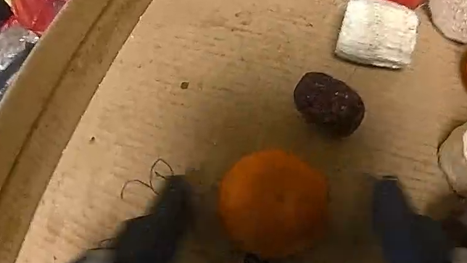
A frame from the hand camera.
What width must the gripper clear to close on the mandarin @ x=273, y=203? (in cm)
3.3

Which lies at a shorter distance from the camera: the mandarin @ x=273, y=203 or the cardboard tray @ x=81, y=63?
mandarin

